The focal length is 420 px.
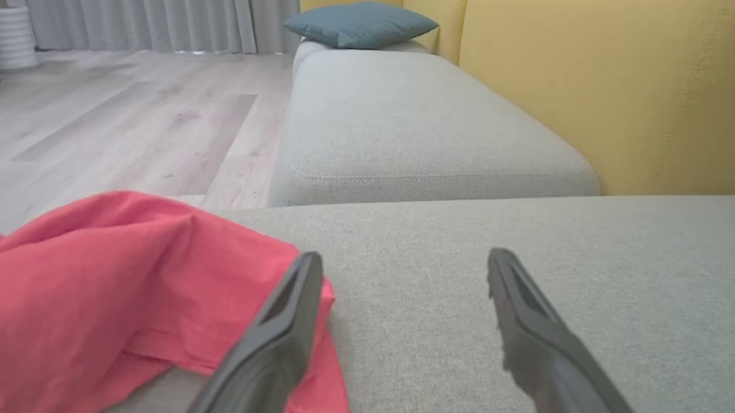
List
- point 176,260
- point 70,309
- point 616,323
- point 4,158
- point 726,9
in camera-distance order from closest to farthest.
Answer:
point 70,309 → point 176,260 → point 616,323 → point 726,9 → point 4,158

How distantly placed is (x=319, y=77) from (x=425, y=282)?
35.85 inches

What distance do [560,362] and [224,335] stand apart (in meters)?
0.233

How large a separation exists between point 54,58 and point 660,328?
3.956 m

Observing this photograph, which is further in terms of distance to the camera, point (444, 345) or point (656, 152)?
point (656, 152)

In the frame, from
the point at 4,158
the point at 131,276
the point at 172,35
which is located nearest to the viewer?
the point at 131,276

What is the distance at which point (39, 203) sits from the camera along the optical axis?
4.111ft

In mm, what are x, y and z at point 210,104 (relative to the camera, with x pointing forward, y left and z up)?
(2184, 779, 508)

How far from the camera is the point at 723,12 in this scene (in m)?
0.541

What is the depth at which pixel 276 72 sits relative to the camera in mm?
2919

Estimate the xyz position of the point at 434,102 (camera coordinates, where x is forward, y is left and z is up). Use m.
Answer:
(0.901, -0.145, 0.222)

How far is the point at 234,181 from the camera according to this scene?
55.29 inches

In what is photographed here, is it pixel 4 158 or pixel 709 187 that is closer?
pixel 709 187

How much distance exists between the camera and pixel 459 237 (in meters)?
0.405

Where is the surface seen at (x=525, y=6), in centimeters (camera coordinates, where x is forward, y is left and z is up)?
(106.7, -40.7, 51.6)

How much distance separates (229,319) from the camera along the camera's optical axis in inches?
10.37

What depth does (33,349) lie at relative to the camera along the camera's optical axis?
19.2cm

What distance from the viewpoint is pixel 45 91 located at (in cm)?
236.0

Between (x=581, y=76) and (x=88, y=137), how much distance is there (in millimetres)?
1772

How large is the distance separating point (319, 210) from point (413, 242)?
130mm

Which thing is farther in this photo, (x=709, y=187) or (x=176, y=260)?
(x=709, y=187)

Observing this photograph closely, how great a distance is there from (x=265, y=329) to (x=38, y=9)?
4.350 m

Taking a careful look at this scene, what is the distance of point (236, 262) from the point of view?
27.6 cm
